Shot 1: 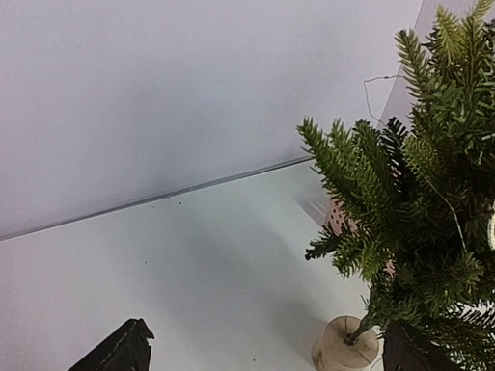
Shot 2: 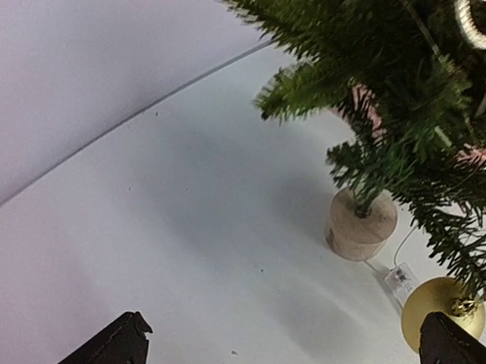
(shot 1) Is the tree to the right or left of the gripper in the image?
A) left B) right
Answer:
B
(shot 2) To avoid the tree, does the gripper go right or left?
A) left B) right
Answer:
A
